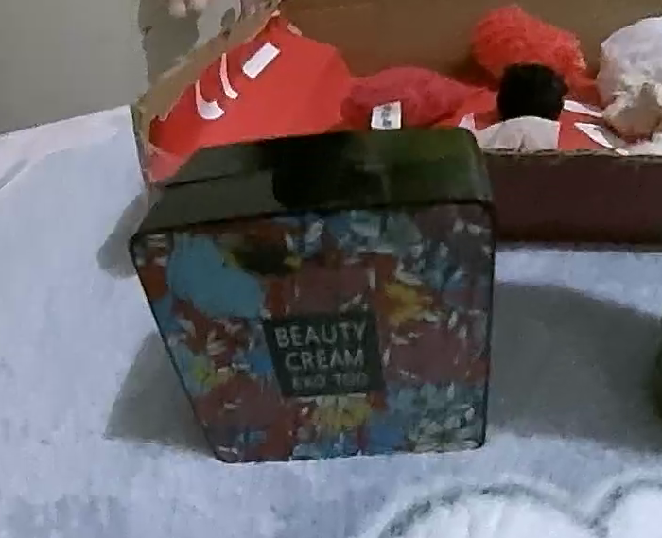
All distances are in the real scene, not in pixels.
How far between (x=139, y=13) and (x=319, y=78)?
3.597 feet

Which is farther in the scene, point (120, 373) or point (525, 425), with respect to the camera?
point (120, 373)

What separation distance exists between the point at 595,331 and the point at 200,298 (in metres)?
0.113

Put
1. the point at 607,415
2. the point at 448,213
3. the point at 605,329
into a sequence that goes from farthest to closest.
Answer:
1. the point at 605,329
2. the point at 607,415
3. the point at 448,213

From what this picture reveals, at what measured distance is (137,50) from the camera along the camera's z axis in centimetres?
127.3

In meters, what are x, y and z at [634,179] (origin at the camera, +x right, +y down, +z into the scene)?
(0.096, -0.034, 0.170)

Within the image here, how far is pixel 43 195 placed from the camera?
322 millimetres

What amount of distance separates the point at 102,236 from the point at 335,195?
7.21 inches

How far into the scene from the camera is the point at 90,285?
0.721ft

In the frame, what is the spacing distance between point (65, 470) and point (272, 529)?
6.5 cm

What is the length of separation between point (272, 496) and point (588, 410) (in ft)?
0.267

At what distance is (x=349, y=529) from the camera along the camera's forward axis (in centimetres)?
11.5

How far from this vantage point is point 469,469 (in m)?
0.124

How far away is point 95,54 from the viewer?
127.9 centimetres

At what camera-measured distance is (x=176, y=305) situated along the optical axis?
0.113 m

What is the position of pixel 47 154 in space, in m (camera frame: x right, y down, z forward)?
(-0.215, -0.096, 0.397)

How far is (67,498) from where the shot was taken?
0.434ft

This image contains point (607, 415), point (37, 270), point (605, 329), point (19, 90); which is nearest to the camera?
point (607, 415)

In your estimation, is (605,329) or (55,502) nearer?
(55,502)

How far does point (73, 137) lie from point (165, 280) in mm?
372

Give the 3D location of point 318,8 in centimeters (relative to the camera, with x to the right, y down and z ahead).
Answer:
(-1.9, -19.3, 39.8)

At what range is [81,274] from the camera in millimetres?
229

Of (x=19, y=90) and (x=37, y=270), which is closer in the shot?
(x=37, y=270)
